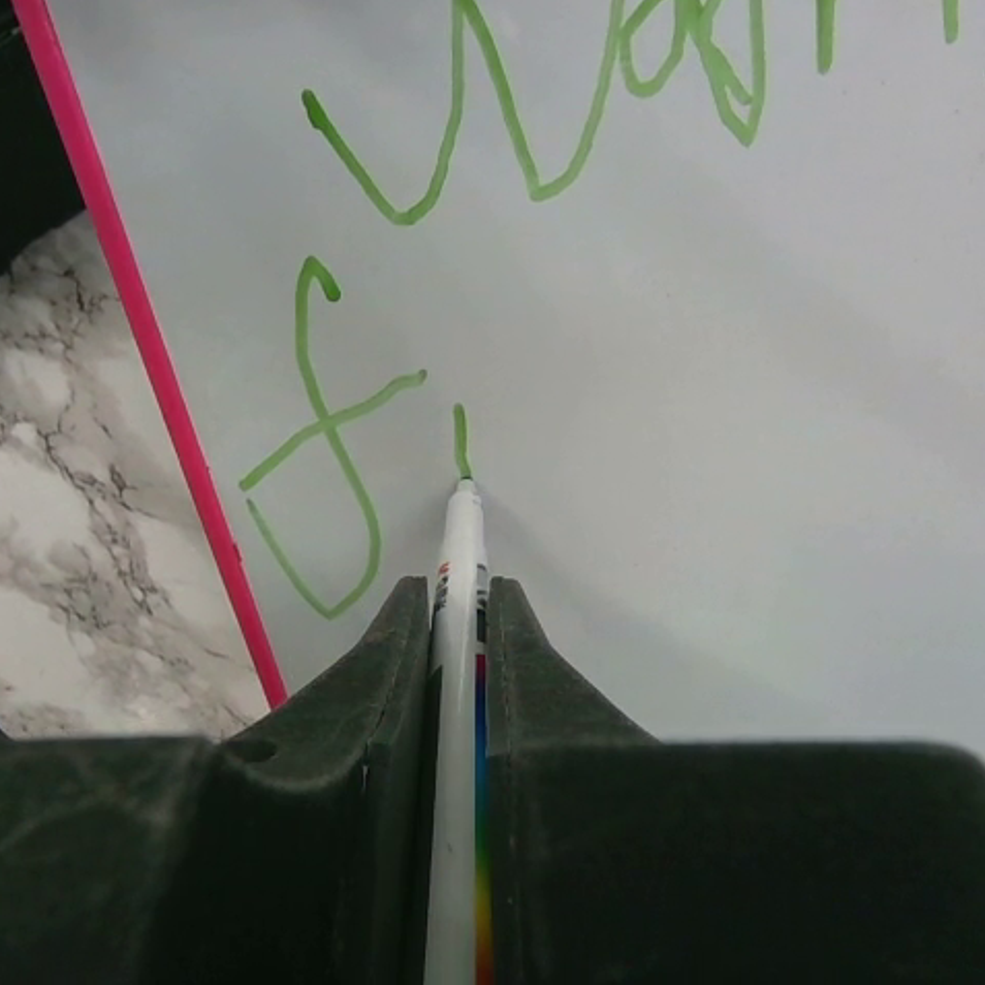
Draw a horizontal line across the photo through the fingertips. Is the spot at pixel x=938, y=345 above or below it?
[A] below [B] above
B
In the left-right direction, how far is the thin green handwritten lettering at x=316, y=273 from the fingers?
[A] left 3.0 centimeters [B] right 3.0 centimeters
A
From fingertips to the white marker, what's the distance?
0.6 centimeters
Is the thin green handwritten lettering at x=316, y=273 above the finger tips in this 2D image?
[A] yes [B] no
A
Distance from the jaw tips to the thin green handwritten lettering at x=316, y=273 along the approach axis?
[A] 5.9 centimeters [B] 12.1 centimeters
A
